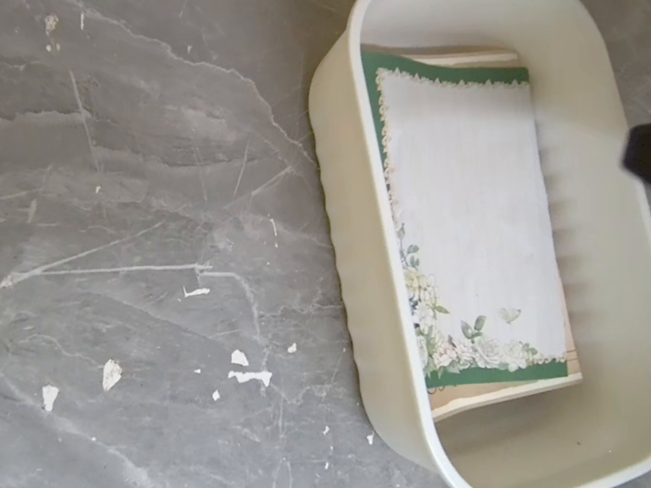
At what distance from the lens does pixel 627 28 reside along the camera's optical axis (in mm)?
462

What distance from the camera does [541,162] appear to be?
0.355m

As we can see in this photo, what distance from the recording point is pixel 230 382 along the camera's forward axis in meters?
0.257

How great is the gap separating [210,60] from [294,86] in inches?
2.02

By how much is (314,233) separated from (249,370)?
0.261ft

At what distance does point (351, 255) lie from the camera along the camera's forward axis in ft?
0.917

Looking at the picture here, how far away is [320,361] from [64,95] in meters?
0.185

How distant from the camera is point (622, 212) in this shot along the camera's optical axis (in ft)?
1.076

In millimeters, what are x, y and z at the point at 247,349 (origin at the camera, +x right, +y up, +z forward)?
(-41, -51, 265)

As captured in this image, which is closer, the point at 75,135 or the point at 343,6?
the point at 75,135

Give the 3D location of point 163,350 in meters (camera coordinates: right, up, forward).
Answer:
(-0.079, -0.049, 0.241)

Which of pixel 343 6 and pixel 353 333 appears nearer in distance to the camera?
pixel 353 333

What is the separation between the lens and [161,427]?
9.28 inches

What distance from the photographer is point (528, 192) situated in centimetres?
34.5

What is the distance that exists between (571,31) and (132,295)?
27.6cm

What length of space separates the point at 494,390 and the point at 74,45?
0.911 ft

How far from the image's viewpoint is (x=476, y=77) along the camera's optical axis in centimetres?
33.6

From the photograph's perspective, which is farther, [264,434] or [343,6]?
[343,6]

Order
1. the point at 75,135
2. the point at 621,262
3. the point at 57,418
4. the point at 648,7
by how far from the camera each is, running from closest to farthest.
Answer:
the point at 57,418
the point at 75,135
the point at 621,262
the point at 648,7

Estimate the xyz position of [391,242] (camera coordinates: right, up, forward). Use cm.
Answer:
(2.5, 0.1, 24.2)

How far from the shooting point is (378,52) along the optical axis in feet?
0.987

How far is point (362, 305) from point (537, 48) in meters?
0.183

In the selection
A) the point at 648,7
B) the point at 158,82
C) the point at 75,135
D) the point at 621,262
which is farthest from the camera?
the point at 648,7
